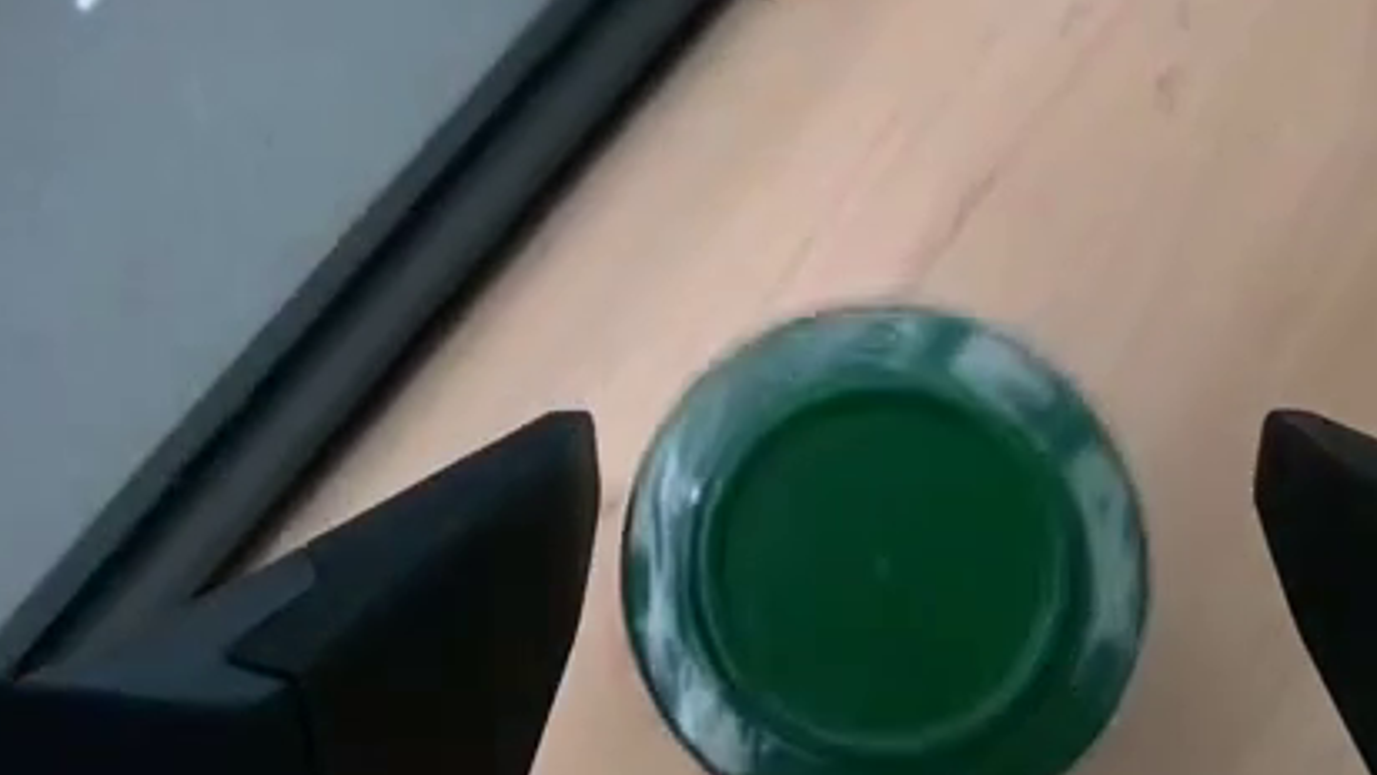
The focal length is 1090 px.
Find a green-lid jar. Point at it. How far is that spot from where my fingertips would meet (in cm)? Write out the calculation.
Where the fingertips would meet: pixel (925, 479), depth ≈ 11.0 cm
Green-lid jar: pixel (884, 562), depth ≈ 8.9 cm
Ahead = object depth - fingertip depth = 8.9 - 11.0 = -2.1 cm
Right of the fingertips ≈ -0.5 cm
Down from the fingertips ≈ 0.3 cm
Distance = sqrt(ahead^2 + right^2 + down^2) = sqrt((-2.1)^2 + (-0.5)^2 + 0.3^2) = 2.2 cm
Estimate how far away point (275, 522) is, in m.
0.196
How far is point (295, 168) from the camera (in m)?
1.115
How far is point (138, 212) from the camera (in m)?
1.112
